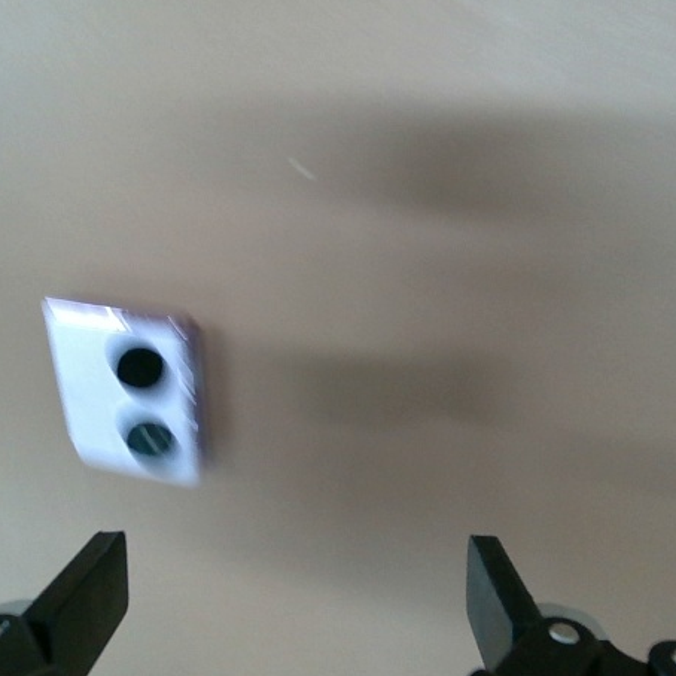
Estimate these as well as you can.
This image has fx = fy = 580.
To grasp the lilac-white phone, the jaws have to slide left.
